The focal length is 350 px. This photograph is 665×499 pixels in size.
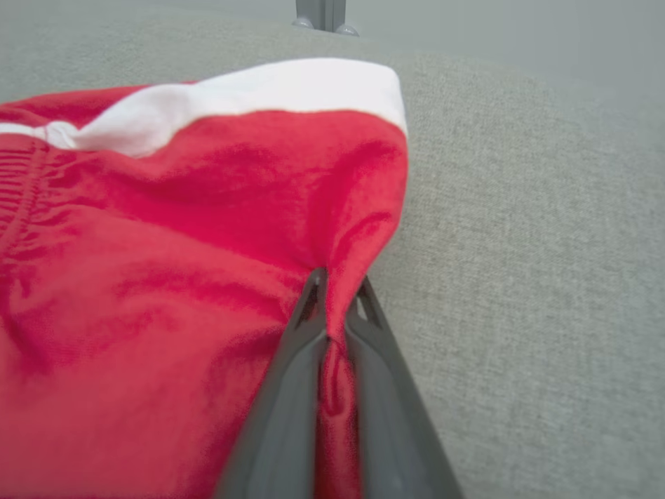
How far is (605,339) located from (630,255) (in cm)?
4.5

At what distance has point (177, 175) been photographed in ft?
0.377

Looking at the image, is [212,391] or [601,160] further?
[601,160]

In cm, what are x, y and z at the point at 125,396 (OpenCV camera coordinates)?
(-5.8, 4.1, 9.4)

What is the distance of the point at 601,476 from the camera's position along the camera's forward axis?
0.331 ft

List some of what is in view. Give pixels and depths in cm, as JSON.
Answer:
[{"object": "garment", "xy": [120, 264], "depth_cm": 10.9}]

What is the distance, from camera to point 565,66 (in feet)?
1.537

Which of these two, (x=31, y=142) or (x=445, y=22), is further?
(x=445, y=22)

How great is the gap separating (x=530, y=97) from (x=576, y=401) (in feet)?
0.569

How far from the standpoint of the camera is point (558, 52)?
45.8 cm

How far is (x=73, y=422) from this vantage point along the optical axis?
9.0 cm

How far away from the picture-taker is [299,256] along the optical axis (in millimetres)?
115

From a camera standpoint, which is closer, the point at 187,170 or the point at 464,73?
the point at 187,170

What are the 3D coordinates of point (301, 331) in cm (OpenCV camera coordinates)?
(-0.7, 1.8, 7.8)

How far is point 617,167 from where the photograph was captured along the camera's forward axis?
0.174m

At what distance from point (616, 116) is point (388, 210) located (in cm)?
19.5

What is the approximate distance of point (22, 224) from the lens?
120 millimetres

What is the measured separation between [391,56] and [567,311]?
0.611ft
